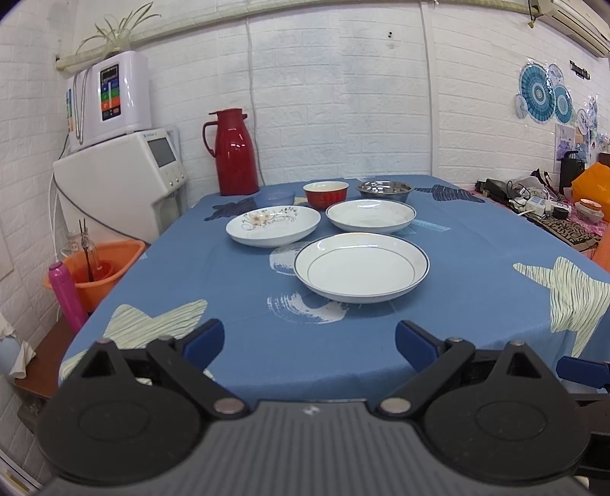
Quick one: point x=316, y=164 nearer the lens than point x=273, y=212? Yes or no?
no

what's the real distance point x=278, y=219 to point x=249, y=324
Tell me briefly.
Close to 0.326m.

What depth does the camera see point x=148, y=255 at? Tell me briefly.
The depth is 0.507m.

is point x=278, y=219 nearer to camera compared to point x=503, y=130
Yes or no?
yes

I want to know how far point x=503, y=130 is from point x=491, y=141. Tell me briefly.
Straight line: 0.095m.

